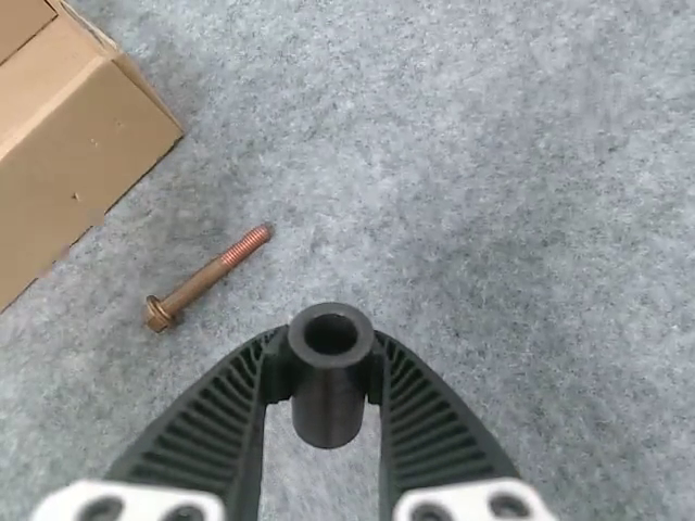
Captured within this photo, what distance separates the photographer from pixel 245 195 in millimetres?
271

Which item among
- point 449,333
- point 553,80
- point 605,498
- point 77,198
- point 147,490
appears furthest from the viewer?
point 77,198

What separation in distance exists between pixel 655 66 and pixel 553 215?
93 mm

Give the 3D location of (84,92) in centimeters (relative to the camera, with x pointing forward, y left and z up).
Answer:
(23.7, 13.2, 8.1)

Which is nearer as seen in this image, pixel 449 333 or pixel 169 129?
pixel 449 333

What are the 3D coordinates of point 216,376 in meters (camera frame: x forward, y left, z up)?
(0.106, 0.030, -0.025)

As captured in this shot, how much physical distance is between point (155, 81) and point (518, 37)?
22.6 centimetres

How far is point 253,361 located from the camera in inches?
4.48

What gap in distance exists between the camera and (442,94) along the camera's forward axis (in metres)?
0.262

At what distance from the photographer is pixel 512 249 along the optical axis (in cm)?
22.4

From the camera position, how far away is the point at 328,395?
11.8 cm

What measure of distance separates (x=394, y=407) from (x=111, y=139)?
0.768 ft

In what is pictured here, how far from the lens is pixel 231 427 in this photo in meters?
0.093

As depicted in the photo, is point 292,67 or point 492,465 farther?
point 292,67

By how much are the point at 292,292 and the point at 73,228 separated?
0.141 meters

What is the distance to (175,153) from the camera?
295mm

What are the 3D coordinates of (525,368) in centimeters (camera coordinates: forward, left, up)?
(20.5, -7.0, -4.5)

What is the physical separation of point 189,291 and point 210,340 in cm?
2.7

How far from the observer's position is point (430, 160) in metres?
0.250

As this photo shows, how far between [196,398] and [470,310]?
14.7 centimetres

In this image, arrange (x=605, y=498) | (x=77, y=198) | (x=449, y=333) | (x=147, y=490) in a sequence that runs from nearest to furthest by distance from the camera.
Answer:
(x=147, y=490)
(x=605, y=498)
(x=449, y=333)
(x=77, y=198)

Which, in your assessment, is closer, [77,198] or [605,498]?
[605,498]

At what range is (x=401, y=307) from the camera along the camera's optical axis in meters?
0.227
